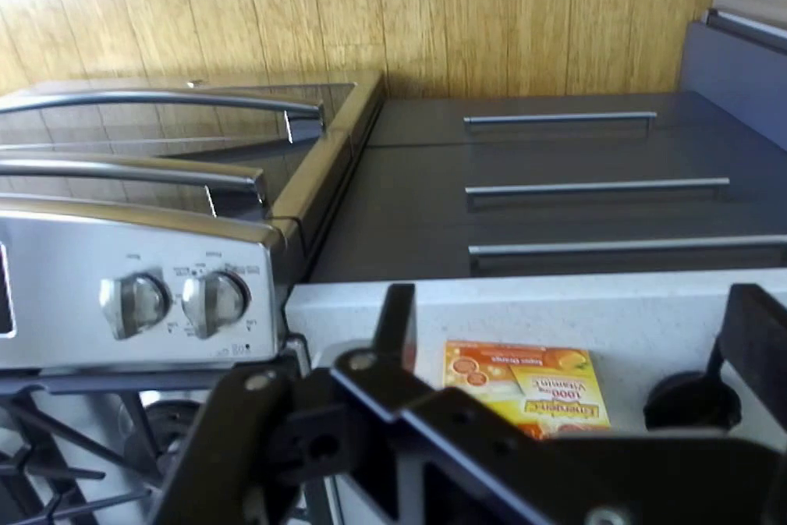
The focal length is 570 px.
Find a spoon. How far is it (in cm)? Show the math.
Position in the image: (692, 400)
Edge pixels: (644, 417), (726, 384)
Size in the image = √((726 − 644)² + (417 − 384)²) = 88 px
Actual size ≈ 8.4 cm
Distance = focal length × actual size / size in the image = 570 × 8.4 / 88 = 54.4 cm
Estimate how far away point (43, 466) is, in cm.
55.6
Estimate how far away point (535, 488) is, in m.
0.074
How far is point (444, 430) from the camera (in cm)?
8.9
